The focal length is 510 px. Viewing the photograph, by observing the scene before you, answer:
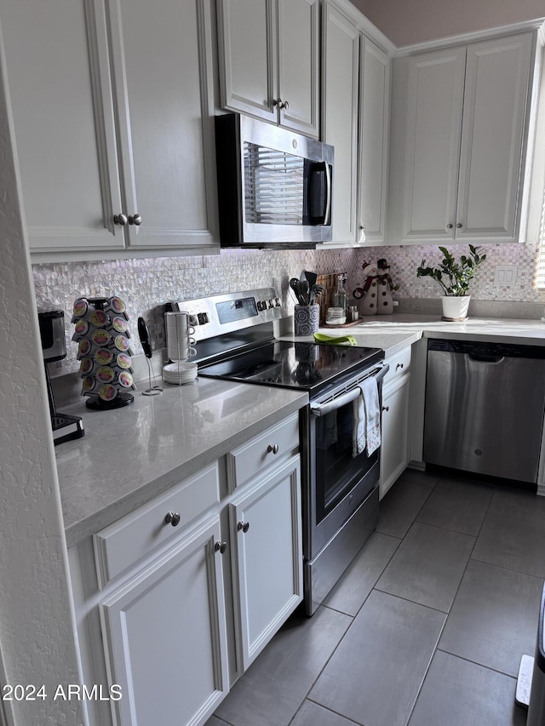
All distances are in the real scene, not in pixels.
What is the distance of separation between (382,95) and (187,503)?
8.69 ft

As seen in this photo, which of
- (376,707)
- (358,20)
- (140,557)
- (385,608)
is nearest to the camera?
(140,557)

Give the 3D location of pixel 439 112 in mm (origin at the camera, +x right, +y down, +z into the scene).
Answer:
(964, -1443, 2936)

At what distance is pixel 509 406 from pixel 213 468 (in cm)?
200

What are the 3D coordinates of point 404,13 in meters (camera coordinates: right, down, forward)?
(0.84, -2.21, 3.21)

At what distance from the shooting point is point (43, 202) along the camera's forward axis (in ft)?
3.89

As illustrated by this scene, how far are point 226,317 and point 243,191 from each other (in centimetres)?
64

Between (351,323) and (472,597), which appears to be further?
(351,323)

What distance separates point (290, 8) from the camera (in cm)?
197

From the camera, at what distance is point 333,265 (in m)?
3.26

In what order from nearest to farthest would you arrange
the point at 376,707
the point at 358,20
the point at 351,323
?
the point at 376,707 < the point at 358,20 < the point at 351,323

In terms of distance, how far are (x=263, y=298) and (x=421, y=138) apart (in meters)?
1.46

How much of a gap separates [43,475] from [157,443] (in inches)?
22.6

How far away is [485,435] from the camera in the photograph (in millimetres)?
2842

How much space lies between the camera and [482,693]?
160 centimetres

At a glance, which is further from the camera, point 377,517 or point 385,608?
point 377,517

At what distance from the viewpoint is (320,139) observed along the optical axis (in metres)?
2.29

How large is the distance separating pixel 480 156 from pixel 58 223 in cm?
250

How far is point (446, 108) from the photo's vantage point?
291 cm

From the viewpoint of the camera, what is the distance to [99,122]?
1292 millimetres

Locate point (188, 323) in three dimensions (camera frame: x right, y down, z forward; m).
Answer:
(-0.32, -0.15, 1.93)

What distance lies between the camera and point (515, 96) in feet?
8.98

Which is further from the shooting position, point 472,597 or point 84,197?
point 472,597
